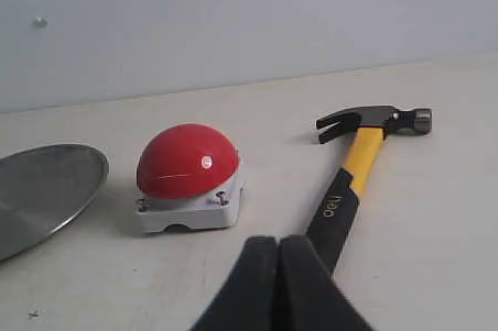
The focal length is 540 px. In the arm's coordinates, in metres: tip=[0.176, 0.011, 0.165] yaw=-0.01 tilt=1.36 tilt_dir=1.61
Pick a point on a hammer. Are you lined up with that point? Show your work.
Hammer: at (355, 172)
Going straight down, the gripper lands: below the picture
Error right in the picture ≈ 0.033 m
Error up in the picture ≈ 0.284 m
Picture right, in the arm's axes = (cos(yaw), sin(yaw)) = (cos(-0.01), sin(-0.01)) = (1.000, -0.010)
Picture up, in the arm's axes = (-sin(yaw), cos(yaw)) = (0.010, 1.000)
Move = error right × picture right + error up × picture up = 0.033 × (1.000, -0.010) + 0.284 × (0.010, 1.000) = (0.036, 0.284) m
Goal = tip + move = (0.176, 0.011) + (0.036, 0.284) = (0.212, 0.295) m
Length of the move = √(0.036² + 0.284²) = 0.286 m
Lined up (within 0.02 m)? 0.286 ≥ 0.02, so no
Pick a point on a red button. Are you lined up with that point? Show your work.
Red button: at (186, 176)
Going straight down, the gripper lands: below the picture
Error right in the picture ≈ -0.105 m
Error up in the picture ≈ 0.273 m
Picture right, in the arm's axes = (cos(yaw), sin(yaw)) = (cos(-0.01), sin(-0.01)) = (1.000, -0.010)
Picture up, in the arm's axes = (-sin(yaw), cos(yaw)) = (0.010, 1.000)
Move = error right × picture right + error up × picture up = -0.105 × (1.000, -0.010) + 0.273 × (0.010, 1.000) = (-0.102, 0.274) m
Goal = tip + move = (0.176, 0.011) + (-0.102, 0.274) = (0.074, 0.285) m
Length of the move = √((-0.102)² + 0.274²) = 0.292 m
Lined up (within 0.02 m)? 0.292 ≥ 0.02, so no
